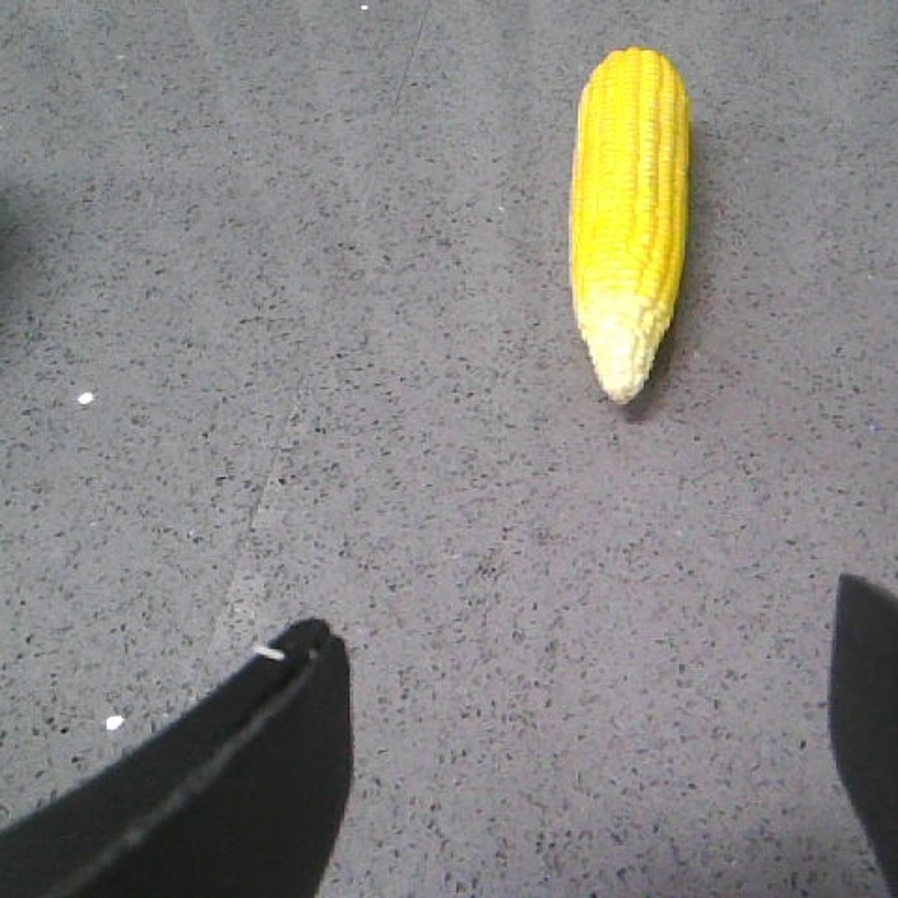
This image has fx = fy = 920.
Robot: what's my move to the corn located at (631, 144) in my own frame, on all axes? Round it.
Right: 1 in, then up: 2 in, then forward: 11 in.
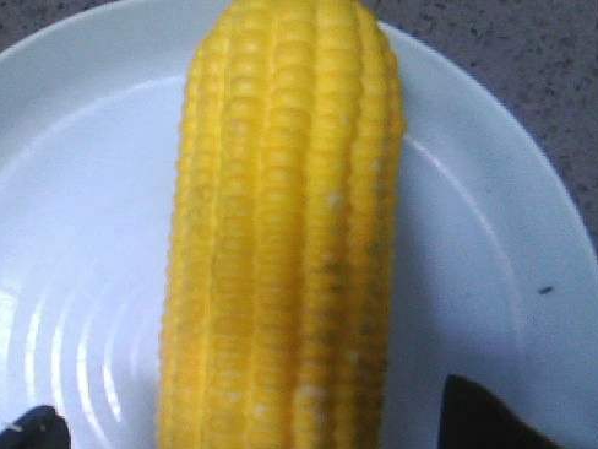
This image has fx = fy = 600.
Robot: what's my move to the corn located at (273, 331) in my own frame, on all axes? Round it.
Right: 0 in, then up: 1 in, then forward: 0 in.
